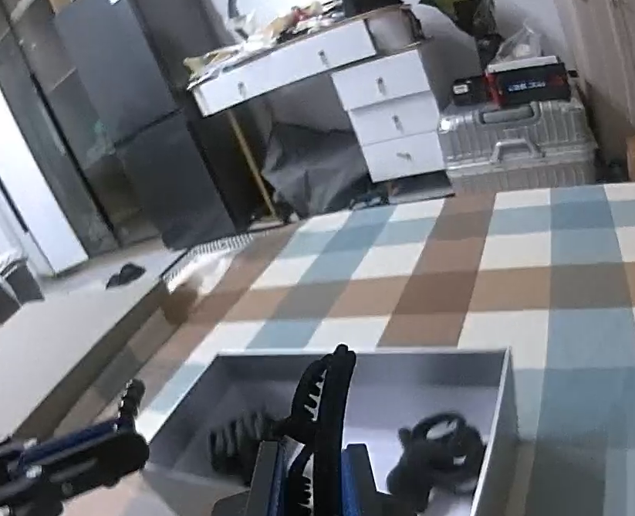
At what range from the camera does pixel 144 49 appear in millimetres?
1862

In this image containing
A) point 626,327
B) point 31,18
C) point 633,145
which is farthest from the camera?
point 31,18

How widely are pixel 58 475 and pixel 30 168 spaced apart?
3.14m

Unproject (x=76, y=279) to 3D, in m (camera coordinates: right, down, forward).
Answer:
(-1.565, 0.093, 2.824)

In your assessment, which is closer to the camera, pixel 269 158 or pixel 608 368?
pixel 608 368

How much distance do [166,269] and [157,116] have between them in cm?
74.5

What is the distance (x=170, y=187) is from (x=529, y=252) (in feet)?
6.82

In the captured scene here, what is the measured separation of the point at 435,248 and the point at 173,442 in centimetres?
31.2

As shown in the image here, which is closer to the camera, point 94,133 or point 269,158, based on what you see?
point 269,158

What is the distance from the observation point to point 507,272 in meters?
0.38

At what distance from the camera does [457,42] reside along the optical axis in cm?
181.4

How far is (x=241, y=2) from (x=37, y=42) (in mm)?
1188

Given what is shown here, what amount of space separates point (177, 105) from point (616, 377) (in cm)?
205.0

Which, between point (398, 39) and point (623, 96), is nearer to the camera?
point (623, 96)

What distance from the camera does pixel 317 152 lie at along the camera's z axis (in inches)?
83.35

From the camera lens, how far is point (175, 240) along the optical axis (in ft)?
7.95

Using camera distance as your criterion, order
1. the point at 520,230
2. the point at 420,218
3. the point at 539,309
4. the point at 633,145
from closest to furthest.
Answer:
the point at 539,309 → the point at 520,230 → the point at 420,218 → the point at 633,145

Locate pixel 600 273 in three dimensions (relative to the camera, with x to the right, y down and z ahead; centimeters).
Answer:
(22.5, 0.5, 33.2)

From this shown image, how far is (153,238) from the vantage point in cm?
265.5

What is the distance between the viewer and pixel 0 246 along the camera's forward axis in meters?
2.97

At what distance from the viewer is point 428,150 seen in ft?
5.65

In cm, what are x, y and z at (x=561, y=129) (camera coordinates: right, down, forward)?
(70.8, -40.2, 124.0)

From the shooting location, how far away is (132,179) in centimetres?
229.8
